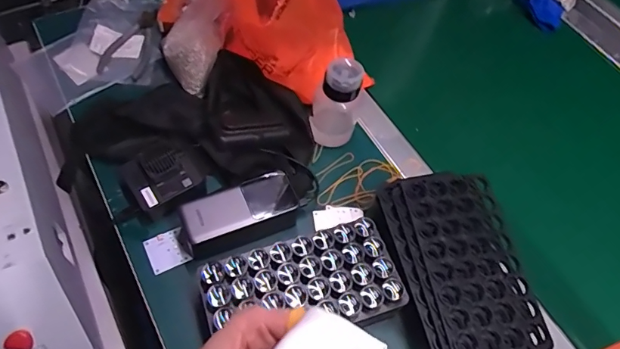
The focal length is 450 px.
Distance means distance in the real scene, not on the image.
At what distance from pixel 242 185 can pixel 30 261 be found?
0.829 ft

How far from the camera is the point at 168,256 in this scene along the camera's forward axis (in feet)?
1.649

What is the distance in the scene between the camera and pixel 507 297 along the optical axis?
0.455 metres

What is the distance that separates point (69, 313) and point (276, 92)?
1.243 feet

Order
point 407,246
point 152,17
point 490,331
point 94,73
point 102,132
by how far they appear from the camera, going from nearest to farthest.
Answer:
point 490,331
point 407,246
point 102,132
point 94,73
point 152,17

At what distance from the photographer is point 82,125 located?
1.892ft

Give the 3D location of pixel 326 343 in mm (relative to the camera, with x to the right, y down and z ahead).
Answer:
(7, 78, 209)

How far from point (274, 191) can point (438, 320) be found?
0.711 ft

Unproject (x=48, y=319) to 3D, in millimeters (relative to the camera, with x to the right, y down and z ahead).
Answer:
(-304, 168, 505)

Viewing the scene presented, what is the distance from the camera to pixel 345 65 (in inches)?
21.04

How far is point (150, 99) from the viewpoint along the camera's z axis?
0.574 meters

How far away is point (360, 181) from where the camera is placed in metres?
0.589

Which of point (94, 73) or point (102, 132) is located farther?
point (94, 73)

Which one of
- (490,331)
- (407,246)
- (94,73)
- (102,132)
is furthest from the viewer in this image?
(94,73)

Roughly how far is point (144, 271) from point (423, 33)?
3.134ft

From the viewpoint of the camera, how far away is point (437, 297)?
1.487ft

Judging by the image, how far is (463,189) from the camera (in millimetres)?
510

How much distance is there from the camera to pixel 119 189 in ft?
1.764

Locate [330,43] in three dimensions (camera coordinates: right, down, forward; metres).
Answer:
(0.027, -0.175, 0.611)

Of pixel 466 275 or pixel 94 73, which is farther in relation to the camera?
pixel 94 73

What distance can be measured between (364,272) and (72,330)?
353mm

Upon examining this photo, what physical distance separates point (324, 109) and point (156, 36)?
0.939 feet

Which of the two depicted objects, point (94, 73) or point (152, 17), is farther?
point (152, 17)
